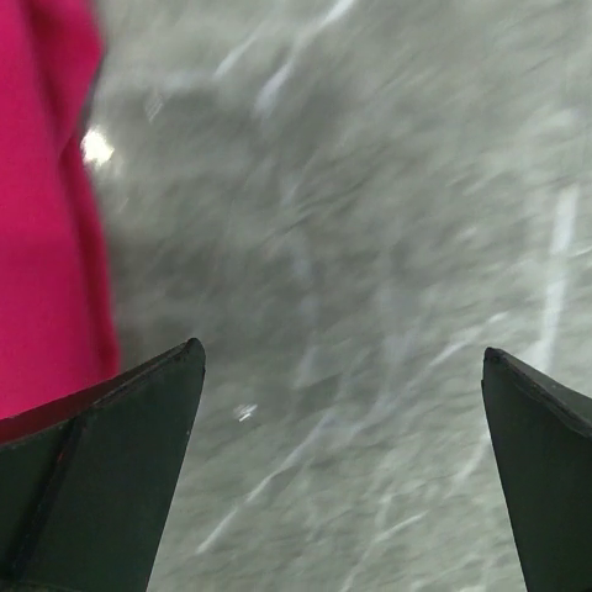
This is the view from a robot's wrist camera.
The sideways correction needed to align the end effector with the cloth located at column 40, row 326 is ten centimetres left.
